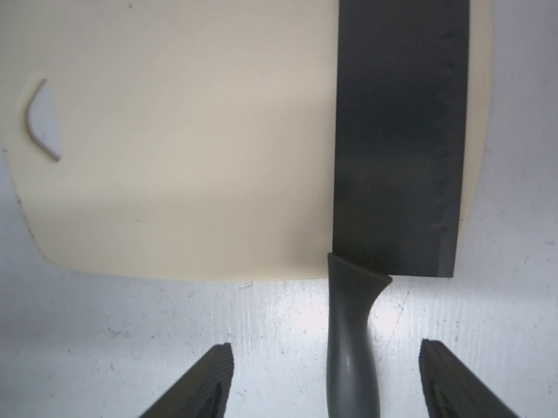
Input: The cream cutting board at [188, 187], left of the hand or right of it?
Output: left
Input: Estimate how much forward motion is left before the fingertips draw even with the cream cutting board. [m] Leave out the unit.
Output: 0.073
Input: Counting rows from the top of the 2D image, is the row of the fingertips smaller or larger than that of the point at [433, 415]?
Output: smaller
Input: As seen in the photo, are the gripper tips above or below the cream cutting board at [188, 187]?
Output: below
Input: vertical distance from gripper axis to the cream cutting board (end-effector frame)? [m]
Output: up: 0.036
